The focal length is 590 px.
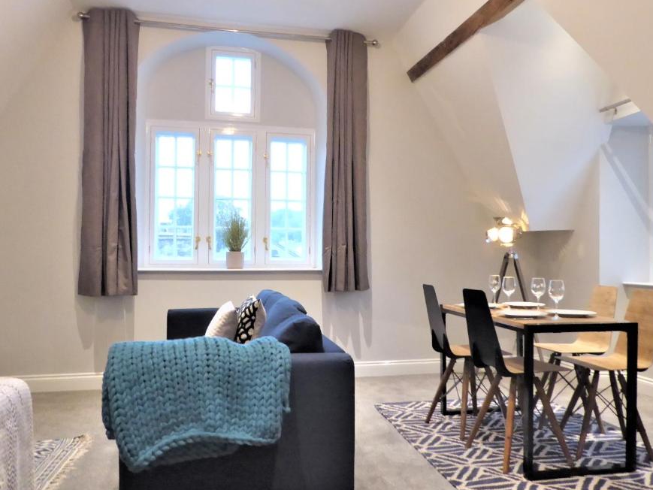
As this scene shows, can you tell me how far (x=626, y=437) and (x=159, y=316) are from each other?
342 cm

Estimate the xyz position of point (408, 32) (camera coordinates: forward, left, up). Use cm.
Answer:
(485, -68, 176)

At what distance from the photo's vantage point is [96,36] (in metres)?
4.59

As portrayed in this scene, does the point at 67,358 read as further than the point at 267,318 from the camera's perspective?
Yes

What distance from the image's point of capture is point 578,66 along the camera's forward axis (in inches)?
169

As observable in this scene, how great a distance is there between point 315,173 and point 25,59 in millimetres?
2380

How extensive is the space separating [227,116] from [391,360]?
2.54m

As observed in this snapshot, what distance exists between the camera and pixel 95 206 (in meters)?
4.51

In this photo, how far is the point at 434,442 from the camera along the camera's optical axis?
10.5 feet

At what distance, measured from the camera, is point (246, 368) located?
2164 mm

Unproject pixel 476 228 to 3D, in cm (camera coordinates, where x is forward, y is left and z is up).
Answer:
(530, -136, 15)

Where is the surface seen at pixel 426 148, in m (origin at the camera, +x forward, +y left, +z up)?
(5.22, -0.89, 0.86)

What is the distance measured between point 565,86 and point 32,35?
390cm

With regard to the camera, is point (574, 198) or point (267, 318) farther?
point (574, 198)

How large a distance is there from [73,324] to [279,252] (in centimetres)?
174

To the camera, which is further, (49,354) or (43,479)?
(49,354)

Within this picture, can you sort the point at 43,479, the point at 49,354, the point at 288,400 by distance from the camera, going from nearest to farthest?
the point at 288,400
the point at 43,479
the point at 49,354

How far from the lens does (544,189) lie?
15.5 feet

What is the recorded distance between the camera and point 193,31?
4.81 m

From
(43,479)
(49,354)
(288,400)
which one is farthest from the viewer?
(49,354)

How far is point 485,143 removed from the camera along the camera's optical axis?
468 cm

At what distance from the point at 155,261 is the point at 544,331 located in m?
3.35

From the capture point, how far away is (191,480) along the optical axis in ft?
7.19
